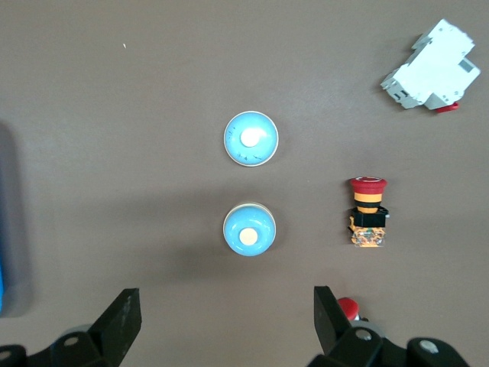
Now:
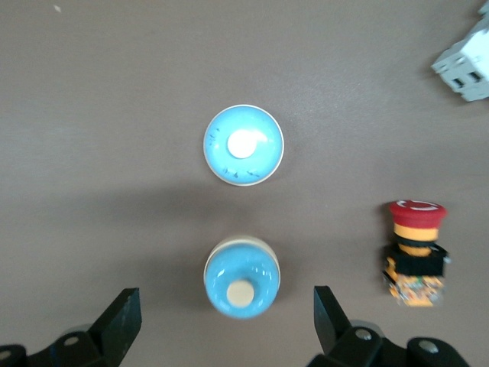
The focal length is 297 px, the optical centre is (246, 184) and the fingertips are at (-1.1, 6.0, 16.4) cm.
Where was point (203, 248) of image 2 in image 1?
[222, 211]
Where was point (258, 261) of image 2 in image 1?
[261, 217]
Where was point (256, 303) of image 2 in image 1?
[258, 245]
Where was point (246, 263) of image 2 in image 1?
[252, 218]
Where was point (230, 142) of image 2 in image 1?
[242, 136]
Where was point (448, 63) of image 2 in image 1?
[388, 83]
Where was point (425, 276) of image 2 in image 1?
[373, 227]
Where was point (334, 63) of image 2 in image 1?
[313, 82]
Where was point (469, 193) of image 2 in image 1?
[407, 171]
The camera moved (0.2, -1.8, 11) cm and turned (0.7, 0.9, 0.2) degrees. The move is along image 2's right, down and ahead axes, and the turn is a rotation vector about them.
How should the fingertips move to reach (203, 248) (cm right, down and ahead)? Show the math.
Same point in image 1: (222, 211)
Lens distortion: small
Without the rotation = (222, 211) rotated by (-0.7, -0.9, -0.2) degrees = (217, 215)
Shift in y = 215 − 248 = -33 px
Pixels from centre = 215 − 184 = 31 px
Depth = (focal length × move down − pixels from centre × move ahead) ÷ shift = (297 × (-1.8) − 31 × 11) ÷ (-33) = (-534.6 − 341) ÷ (-33) = -875.6 ÷ (-33) = 26.5 cm
Right of the camera = (x − centre x) × depth ÷ focal length = (203 − 246) × 26.5 ÷ 297 = -3.8 cm
Down from the camera = (y − centre y) × depth ÷ focal length = (248 − 184) × 26.5 ÷ 297 = 5.7 cm
From the fingertips = (right, down, depth) − fingertips = (-3.8, 5.7, 26.5) − (-1.1, 6.0, 16.4) = (-2.7, -0.3, 10.1) cm
Between the fingers? no
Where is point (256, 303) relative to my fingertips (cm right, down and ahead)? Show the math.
Same point in image 1: (258, 245)
Lens distortion: small
Without the rotation = (258, 245) rotated by (-0.7, -0.9, -0.2) degrees = (254, 249)
Shift in y = 249 − 303 = -54 px
Pixels from centre = 249 − 184 = 65 px
Depth = (focal length × move down − pixels from centre × move ahead) ÷ shift = (297 × (-1.8) − 65 × 11) ÷ (-54) = (-534.6 − 715) ÷ (-54) = -1249.6 ÷ (-54) = 23.1 cm
Right of the camera = (x − centre x) × depth ÷ focal length = (256 − 246) × 23.1 ÷ 297 = 0.8 cm
Down from the camera = (y − centre y) × depth ÷ focal length = (303 − 184) × 23.1 ÷ 297 = 9.3 cm
From the fingertips = (right, down, depth) − fingertips = (0.8, 9.3, 23.1) − (-1.1, 6.0, 16.4) = (1.9, 3.3, 6.7) cm
Between the fingers? no
